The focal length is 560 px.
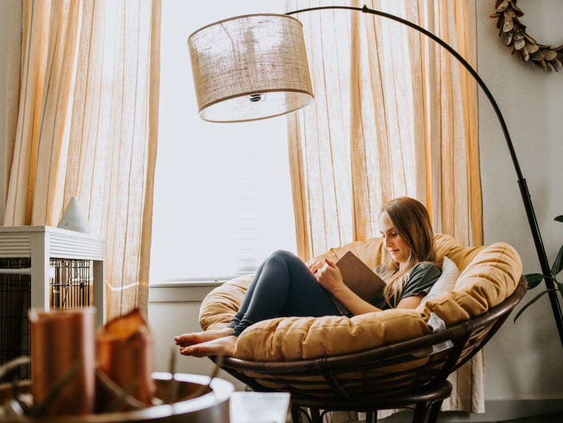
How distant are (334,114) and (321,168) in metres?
0.26

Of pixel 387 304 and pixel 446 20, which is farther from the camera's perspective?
pixel 446 20

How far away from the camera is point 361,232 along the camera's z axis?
2534mm

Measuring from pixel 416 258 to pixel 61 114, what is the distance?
1.71m

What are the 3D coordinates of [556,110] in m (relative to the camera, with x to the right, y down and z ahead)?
(1.29, -0.47, 2.72)

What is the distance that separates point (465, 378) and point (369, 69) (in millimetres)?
1431

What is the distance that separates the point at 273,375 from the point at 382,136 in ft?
4.52

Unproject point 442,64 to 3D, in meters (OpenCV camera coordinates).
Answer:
(0.73, -0.67, 2.62)

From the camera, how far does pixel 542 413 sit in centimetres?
259

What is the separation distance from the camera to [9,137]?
2.61m

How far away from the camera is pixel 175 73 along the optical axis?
9.31 ft

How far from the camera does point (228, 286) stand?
2.22 m

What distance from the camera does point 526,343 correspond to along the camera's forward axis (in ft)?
8.60

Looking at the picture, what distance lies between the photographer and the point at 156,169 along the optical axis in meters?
2.75

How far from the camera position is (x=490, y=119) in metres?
2.71

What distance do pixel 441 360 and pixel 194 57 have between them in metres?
1.29

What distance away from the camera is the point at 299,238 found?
255 centimetres

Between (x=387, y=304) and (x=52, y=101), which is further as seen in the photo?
(x=52, y=101)

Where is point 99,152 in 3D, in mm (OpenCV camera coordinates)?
(-851, -275, 2606)

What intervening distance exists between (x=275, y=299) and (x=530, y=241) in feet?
4.43
